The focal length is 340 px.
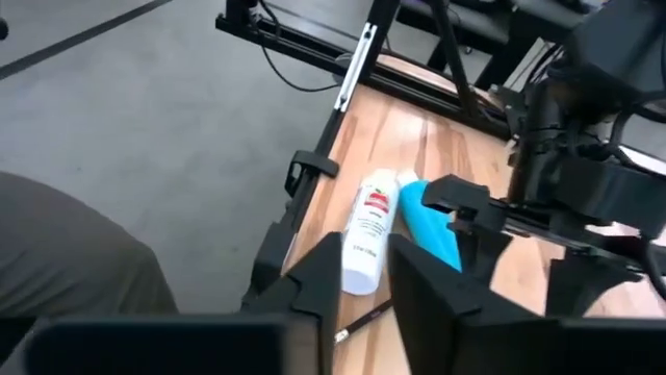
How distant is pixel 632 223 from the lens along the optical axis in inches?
7.72

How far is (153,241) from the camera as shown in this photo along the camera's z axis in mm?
1190

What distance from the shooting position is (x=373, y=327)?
330mm

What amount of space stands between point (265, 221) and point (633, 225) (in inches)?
49.54

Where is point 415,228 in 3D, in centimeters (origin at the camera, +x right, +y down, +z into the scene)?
(9.7, 4.6, 39.6)

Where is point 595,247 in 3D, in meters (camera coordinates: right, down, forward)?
(0.196, 0.043, 0.250)

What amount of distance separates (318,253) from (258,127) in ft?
5.669

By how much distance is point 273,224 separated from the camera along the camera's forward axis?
31.3 cm

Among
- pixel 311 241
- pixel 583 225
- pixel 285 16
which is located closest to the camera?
pixel 583 225

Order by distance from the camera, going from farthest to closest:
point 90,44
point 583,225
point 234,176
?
1. point 90,44
2. point 234,176
3. point 583,225

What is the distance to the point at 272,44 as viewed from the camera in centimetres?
63.1

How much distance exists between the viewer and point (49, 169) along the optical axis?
1.266 m

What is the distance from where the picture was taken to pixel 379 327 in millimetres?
331

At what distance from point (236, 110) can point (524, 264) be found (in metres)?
1.622

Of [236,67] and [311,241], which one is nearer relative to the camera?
[311,241]

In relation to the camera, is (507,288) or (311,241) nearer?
(311,241)

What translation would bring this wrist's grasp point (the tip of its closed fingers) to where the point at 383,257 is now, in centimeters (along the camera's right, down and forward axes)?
(4.0, 4.9, 22.8)

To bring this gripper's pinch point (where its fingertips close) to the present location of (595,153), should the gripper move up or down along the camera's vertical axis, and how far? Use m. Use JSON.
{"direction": "up", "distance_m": 0.043}

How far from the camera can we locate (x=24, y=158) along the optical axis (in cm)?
126.7

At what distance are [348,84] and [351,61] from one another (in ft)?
0.129

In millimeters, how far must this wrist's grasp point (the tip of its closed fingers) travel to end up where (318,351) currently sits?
54

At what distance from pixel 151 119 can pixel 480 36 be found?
4.665 ft

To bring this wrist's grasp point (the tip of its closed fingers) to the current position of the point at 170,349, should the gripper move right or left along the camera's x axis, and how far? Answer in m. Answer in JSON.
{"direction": "left", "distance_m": 0.028}

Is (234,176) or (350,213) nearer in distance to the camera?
(350,213)

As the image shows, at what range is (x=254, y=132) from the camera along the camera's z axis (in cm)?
170.5

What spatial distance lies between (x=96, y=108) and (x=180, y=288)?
0.994 metres

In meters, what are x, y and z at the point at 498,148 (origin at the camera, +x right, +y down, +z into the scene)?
(0.307, -0.076, 0.624)
